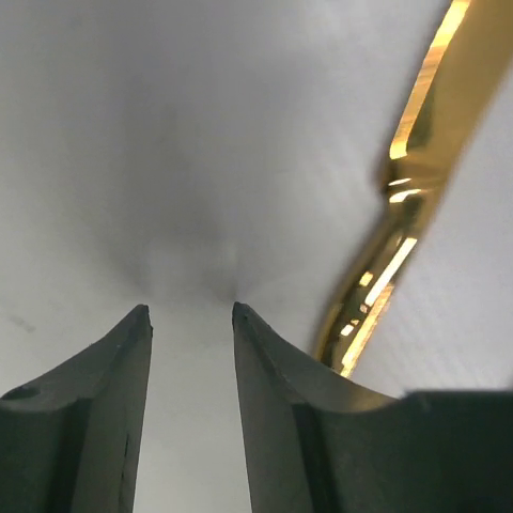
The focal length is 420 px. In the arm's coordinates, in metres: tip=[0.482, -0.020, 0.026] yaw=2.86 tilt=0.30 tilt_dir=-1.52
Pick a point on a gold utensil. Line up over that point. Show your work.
Gold utensil: pixel (480, 34)
Where the gripper would land: (194, 297)
Gap right in the image ≈ 0.068 m
Gap up in the image ≈ 0.087 m
Image right, in the arm's axes = (cos(yaw), sin(yaw)) = (cos(2.86), sin(2.86)) = (-0.961, 0.278)
Image up, in the arm's axes = (-sin(yaw), cos(yaw)) = (-0.278, -0.961)
Move = gap right × image right + gap up × image up = 0.068 × (-0.961, 0.278) + 0.087 × (-0.278, -0.961) = (-0.090, -0.065) m
New position = tip + move = (0.482, -0.020) + (-0.090, -0.065) = (0.392, -0.085) m
Length of the move = √((-0.090)² + (-0.065)²) = 0.111 m
Lined up before the move (within 0.02 m)? 0.111 ≥ 0.02, so no
